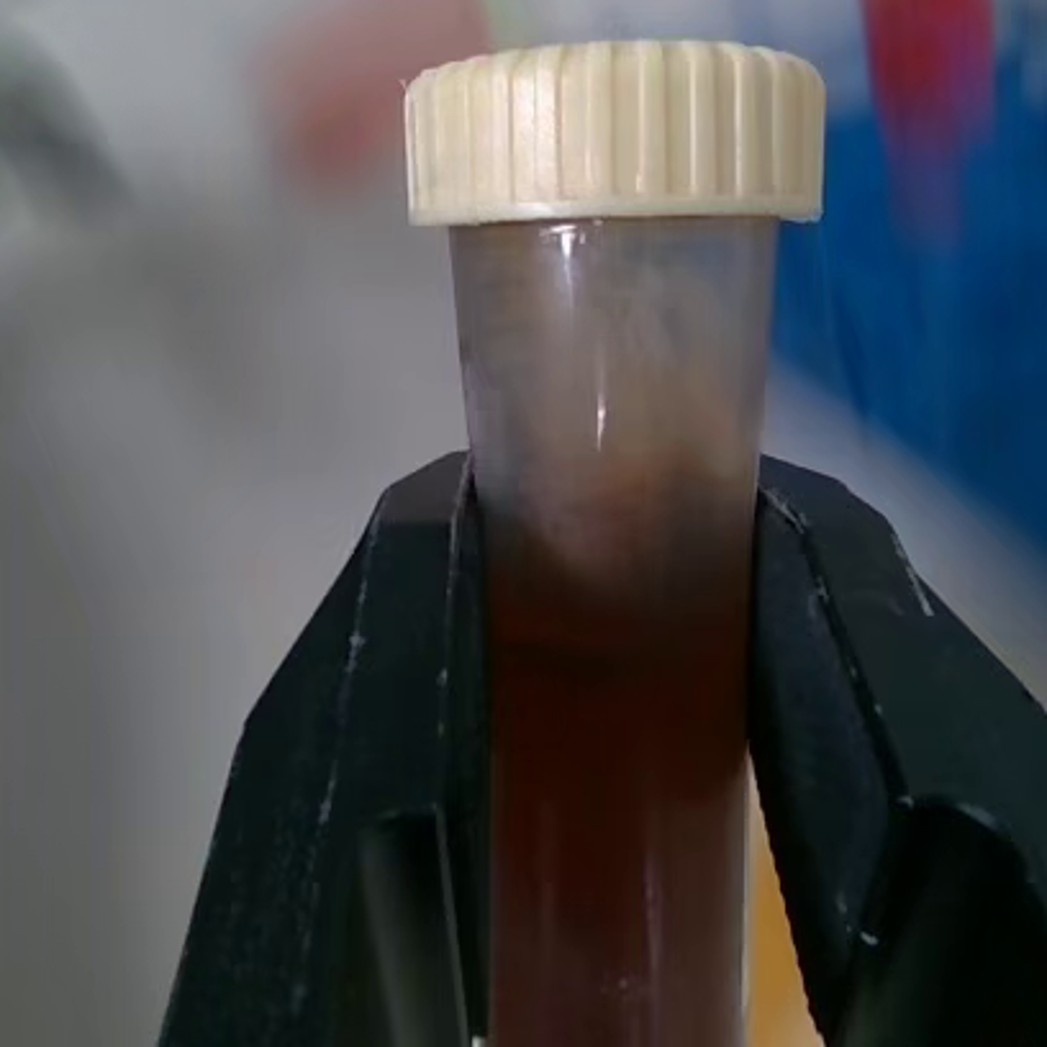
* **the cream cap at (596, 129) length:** 3.2 cm
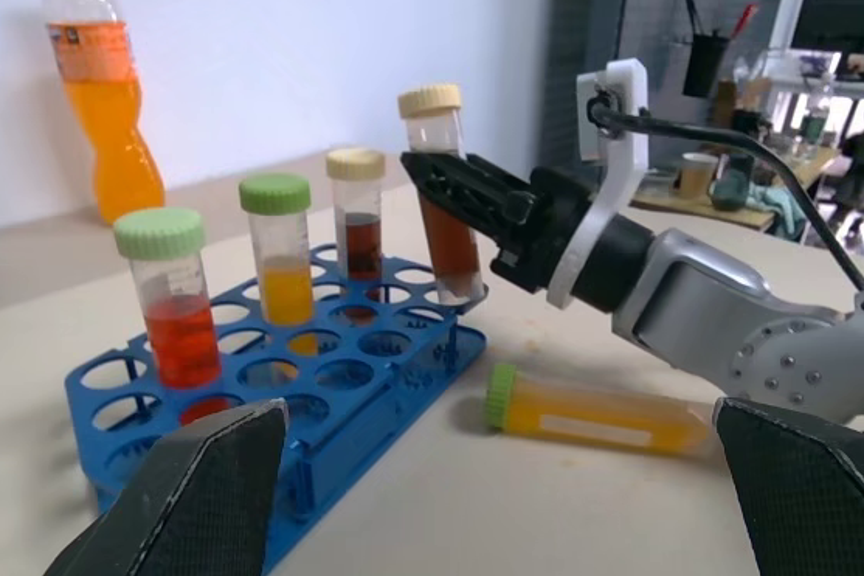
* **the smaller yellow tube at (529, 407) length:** 11.5 cm
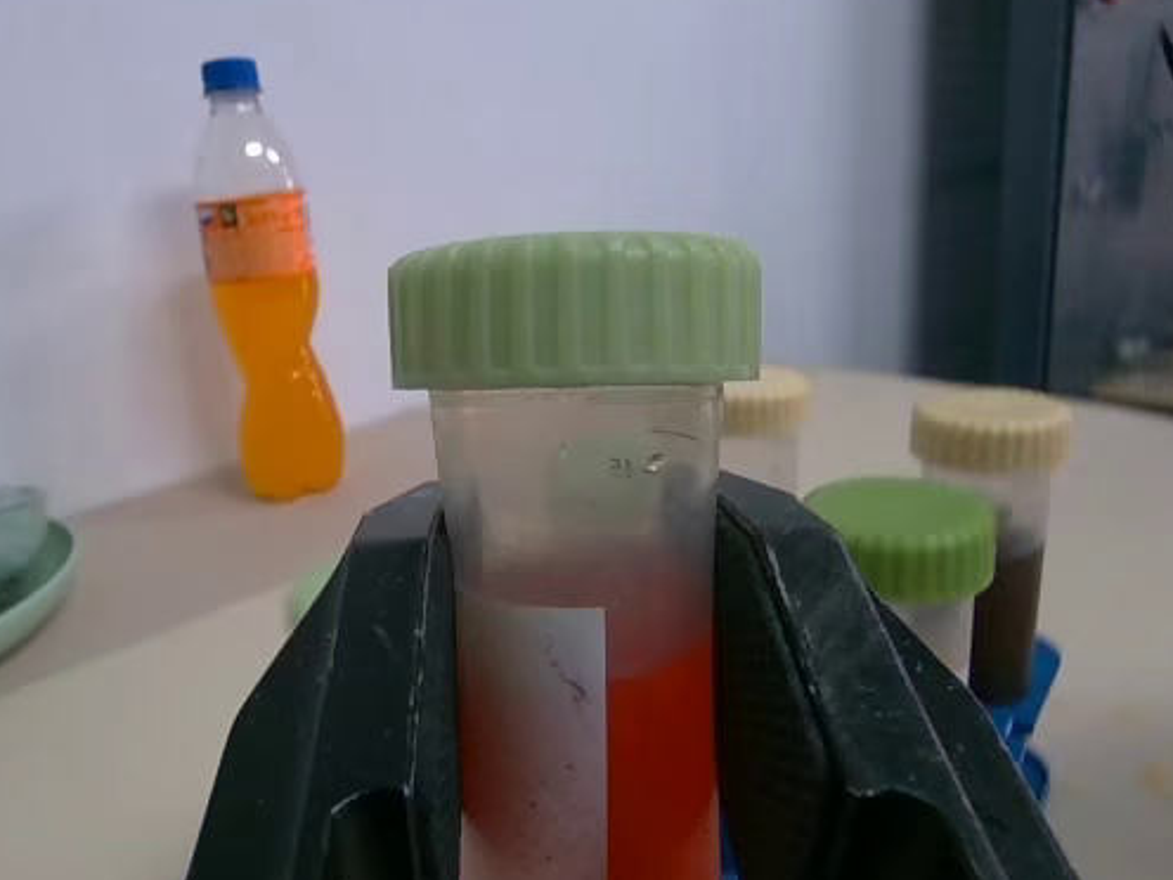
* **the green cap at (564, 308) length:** 3.1 cm
